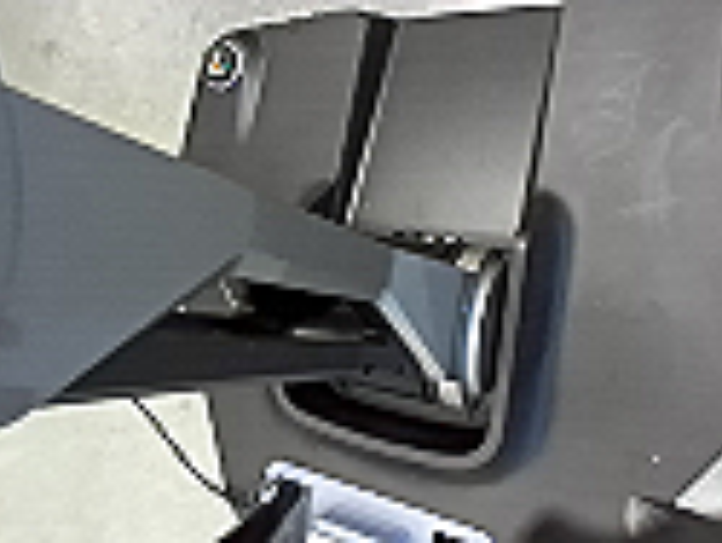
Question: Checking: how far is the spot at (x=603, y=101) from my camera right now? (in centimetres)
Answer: 39.4 centimetres

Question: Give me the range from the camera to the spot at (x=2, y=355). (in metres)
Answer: 0.134 metres

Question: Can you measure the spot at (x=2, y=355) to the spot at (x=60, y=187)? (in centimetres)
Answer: 4.3 centimetres

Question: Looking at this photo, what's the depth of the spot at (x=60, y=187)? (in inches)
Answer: 5.4 inches

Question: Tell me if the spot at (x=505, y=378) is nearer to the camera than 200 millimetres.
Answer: no

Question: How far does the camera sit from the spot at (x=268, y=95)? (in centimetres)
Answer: 57.3 centimetres

